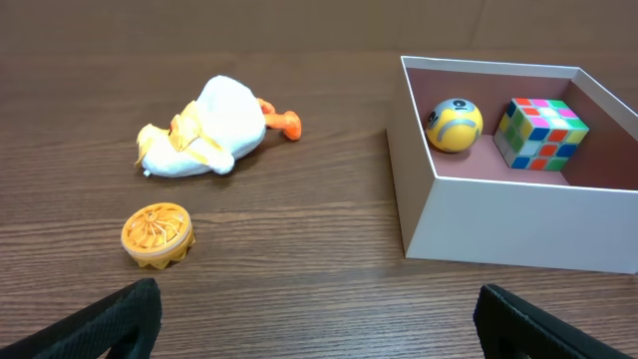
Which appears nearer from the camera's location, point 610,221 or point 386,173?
point 610,221

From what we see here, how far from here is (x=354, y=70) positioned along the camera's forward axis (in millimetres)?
524

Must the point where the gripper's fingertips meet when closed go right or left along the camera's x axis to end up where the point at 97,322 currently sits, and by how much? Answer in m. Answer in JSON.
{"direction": "left", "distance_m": 0.047}

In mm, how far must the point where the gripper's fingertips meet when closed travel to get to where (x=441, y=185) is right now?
142

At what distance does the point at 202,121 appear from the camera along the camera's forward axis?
0.989ft

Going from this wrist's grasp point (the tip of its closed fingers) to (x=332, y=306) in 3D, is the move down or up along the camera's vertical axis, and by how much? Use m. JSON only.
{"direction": "down", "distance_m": 0.058}

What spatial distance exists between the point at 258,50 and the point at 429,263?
466 mm

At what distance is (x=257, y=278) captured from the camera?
0.251m

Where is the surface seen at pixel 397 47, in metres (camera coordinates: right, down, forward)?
(0.141, -0.245, 0.592)

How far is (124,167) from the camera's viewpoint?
0.338 meters

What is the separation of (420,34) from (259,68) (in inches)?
11.67

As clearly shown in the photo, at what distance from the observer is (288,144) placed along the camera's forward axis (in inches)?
14.80

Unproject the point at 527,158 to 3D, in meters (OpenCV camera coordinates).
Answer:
(0.222, -0.025, 0.345)

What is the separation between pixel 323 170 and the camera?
0.346 metres

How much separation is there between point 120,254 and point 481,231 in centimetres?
28.4

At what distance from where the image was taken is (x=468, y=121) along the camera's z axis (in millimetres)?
332

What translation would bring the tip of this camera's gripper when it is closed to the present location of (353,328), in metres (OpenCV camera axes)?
(0.024, 0.069, 0.130)

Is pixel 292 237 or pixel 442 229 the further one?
pixel 292 237

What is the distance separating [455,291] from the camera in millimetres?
248

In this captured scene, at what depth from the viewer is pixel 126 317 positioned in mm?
78

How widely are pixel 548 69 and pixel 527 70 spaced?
2.2 cm

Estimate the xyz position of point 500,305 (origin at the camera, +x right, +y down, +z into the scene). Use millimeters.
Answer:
(46, 32, 83)

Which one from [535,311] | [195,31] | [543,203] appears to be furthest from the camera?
[195,31]

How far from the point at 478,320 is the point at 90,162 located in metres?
0.387

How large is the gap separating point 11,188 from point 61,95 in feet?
0.622

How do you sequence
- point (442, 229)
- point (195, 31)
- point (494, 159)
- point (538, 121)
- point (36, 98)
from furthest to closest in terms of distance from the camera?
point (195, 31) > point (36, 98) > point (494, 159) > point (538, 121) > point (442, 229)

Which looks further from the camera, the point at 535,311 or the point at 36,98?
the point at 36,98
